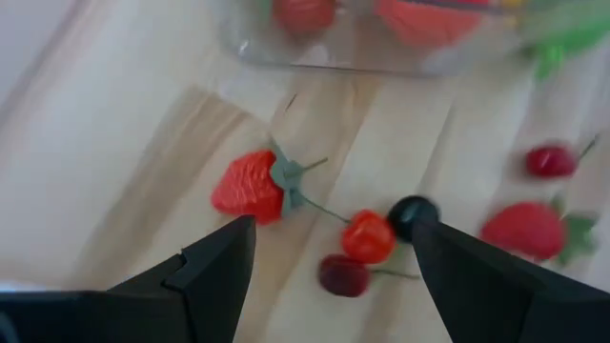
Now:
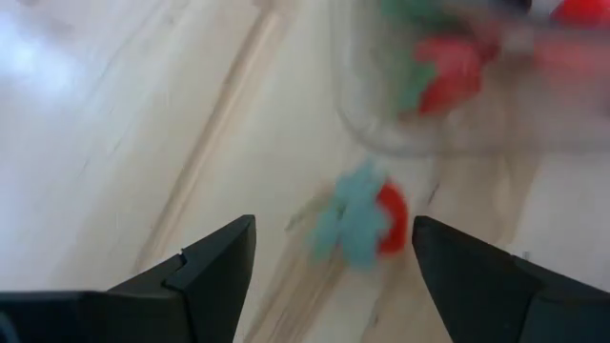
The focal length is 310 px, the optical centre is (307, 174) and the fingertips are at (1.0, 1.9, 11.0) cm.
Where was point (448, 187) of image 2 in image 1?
[303, 96]
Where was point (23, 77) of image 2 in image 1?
out of view
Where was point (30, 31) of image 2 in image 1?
out of view
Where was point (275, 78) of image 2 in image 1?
out of view
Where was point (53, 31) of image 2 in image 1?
out of view
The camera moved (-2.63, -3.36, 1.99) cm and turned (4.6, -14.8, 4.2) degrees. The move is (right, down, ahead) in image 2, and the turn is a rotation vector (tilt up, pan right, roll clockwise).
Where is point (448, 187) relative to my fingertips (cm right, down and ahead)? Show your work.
In image 1: (303, 96)
Lens distortion: small
With the camera's turn undone = (303, 96) rotated by (-4.6, 14.8, -4.2) degrees = (379, 118)
Disparity in x = 379 - 448 = -69 px
Pixels from centre = 379 - 307 = 72 px
Depth = (focal length * move right - pixels from centre * move ahead) / disparity = (310 * (-2.63) - 72 * 1.99) / (-69) = (-815.3 - 143.28) / (-69) = -958.58 / (-69) = 13.9 cm
Right of the camera = (x - centre x) * depth / focal length = (448 - 307) * 13.9 / 310 = 6.3 cm
Down from the camera = (y - centre y) * depth / focal length = (187 - 174) * 13.9 / 310 = 0.6 cm
From the fingertips = (right, down, depth) - fingertips = (6.3, 0.6, 13.9) - (1.0, 1.9, 11.0) = (5.3, -1.3, 2.9) cm
Between the fingers? no
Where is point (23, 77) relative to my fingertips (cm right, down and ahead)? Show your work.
In image 1: out of view, so can't triangulate
Depth ≈ 14.7 cm
Right of the camera ≈ -13.7 cm
Down from the camera ≈ -4.7 cm
From the fingertips = (right, down, depth) - fingertips = (-13.7, -4.7, 14.7) - (1.0, 1.9, 11.0) = (-14.7, -6.6, 3.7) cm
Between the fingers? no
